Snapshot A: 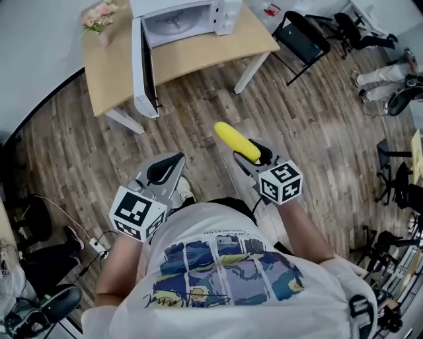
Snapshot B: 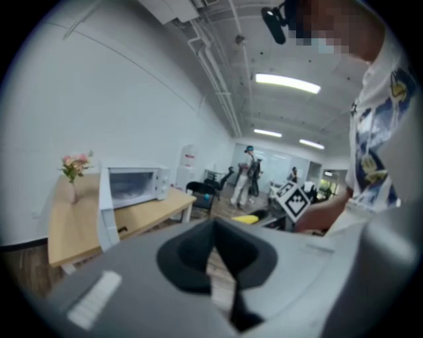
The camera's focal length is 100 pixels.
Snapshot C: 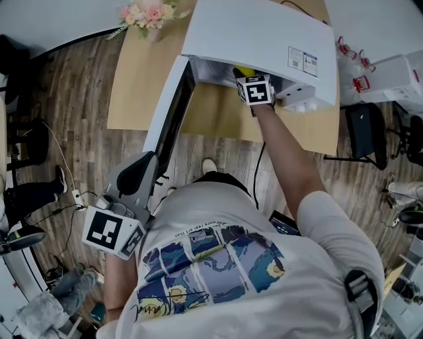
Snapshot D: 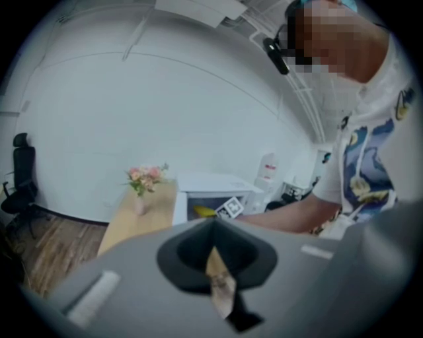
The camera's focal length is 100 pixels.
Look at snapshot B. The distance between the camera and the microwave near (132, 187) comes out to 63 centimeters.
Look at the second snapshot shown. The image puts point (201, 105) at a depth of 225 centimeters.
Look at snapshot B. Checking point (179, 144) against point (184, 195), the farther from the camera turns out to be point (179, 144).
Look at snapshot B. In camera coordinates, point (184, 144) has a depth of 208 centimeters.
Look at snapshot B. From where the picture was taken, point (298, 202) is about 18 centimeters away.
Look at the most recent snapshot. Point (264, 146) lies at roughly 172 centimeters from the camera.
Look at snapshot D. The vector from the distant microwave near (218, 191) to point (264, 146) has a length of 171 centimeters.
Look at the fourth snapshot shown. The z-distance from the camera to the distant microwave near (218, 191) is 40 centimeters.
